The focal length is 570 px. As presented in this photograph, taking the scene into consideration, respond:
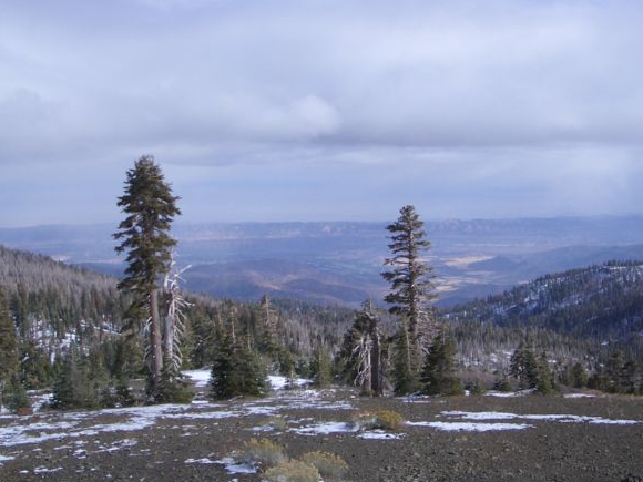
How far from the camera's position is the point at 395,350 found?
4652 cm

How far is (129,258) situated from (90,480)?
63.0 ft

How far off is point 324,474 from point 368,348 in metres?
25.2

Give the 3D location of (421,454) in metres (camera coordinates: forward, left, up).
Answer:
(11.35, -2.01, -4.30)

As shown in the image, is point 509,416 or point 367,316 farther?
point 367,316

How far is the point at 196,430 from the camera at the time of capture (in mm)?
15110

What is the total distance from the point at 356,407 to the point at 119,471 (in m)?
10.7

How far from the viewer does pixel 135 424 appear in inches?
656

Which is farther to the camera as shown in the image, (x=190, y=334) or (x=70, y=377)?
(x=190, y=334)

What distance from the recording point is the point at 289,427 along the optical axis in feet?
49.9

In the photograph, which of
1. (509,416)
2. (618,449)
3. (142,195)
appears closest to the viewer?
(618,449)

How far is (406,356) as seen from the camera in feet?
121

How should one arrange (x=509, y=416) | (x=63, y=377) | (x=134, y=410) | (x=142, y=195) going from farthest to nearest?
(x=63, y=377) > (x=142, y=195) > (x=134, y=410) > (x=509, y=416)

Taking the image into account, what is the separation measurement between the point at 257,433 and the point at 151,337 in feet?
52.7

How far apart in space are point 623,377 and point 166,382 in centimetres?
5496

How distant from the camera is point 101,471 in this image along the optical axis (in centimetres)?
1055

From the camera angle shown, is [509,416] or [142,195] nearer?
[509,416]

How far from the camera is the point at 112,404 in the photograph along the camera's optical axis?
32.5 meters

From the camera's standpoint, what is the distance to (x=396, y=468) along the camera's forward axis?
1031 centimetres

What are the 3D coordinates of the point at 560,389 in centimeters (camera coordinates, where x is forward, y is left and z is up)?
(3410, -1440, -899)

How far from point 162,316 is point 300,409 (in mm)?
14196

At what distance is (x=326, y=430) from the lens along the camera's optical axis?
14.6 m

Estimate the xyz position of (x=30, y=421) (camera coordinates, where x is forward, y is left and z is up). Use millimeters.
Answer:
(18362, 9387, -5851)
